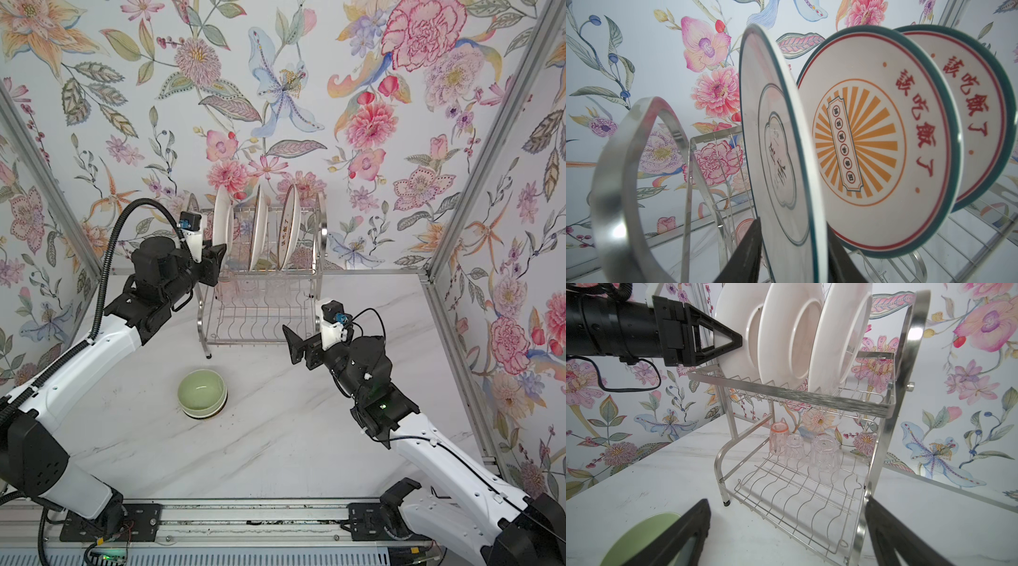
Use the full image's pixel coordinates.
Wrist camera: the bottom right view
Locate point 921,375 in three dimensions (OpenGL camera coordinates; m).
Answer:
(0.358, 0.102, -0.416)

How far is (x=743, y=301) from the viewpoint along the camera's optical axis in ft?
0.827

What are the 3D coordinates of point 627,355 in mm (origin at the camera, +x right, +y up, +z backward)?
(-187, 67, -186)

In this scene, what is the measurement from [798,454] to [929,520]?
1.095 ft

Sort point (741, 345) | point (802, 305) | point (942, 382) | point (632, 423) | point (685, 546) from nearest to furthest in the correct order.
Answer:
point (685, 546), point (802, 305), point (741, 345), point (942, 382), point (632, 423)

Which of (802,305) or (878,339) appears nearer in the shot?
(802,305)

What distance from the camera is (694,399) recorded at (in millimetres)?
771

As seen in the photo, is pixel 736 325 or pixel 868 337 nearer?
pixel 736 325

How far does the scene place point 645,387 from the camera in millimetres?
596

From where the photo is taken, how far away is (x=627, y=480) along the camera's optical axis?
502mm

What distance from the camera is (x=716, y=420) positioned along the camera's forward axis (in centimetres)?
81.1

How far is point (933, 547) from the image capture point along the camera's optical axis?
324 millimetres

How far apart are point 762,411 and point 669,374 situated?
412 millimetres

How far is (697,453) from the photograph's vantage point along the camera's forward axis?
1.976 feet

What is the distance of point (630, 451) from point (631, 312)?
0.647 m

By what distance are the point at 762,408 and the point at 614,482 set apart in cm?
55.6

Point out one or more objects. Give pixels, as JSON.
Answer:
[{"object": "two-tier silver wire dish rack", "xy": [810, 398]}]

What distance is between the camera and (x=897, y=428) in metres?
0.498
